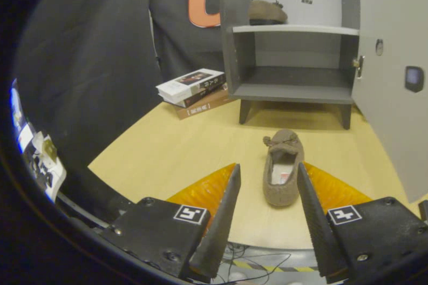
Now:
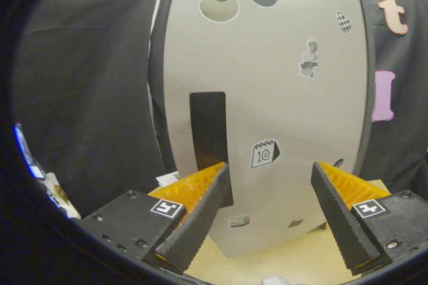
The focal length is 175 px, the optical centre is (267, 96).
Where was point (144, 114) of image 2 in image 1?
[145, 37]
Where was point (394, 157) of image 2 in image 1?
hidden
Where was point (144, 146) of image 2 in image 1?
[145, 70]
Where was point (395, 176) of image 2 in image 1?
hidden
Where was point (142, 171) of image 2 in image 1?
[143, 100]
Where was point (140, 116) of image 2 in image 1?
[141, 39]
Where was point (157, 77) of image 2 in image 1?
[158, 1]
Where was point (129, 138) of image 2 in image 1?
[129, 64]
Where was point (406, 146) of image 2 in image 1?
hidden
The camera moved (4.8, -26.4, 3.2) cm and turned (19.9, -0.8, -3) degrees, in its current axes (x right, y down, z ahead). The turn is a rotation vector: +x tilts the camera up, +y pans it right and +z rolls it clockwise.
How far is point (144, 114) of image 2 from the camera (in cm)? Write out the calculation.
Match in image 1: (145, 37)
Lens distortion: too large to triangulate
Depth ≈ 83.4 cm
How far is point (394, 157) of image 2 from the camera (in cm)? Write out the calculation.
Match in image 1: hidden, so can't triangulate
Depth ≈ 79.7 cm
